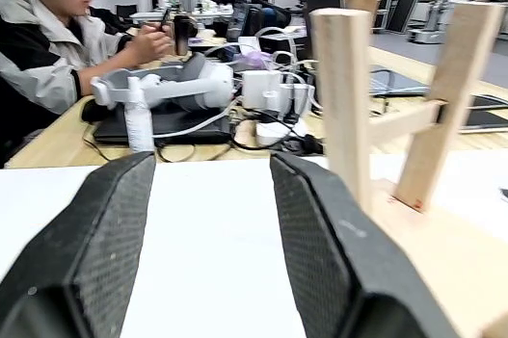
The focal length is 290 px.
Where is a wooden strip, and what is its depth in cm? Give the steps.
Location: (472, 29)
Endpoints: (415, 208), (481, 2)
Size in pixels = √((481 − 415)² + (208 − 2)²) = 216 px
Actual size ≈ 21.1 cm
Depth = focal length × actual size / size in pixels = 290 × 21.1 / 216 = 28.3 cm
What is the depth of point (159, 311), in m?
0.254
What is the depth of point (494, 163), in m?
0.459
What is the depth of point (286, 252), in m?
0.081
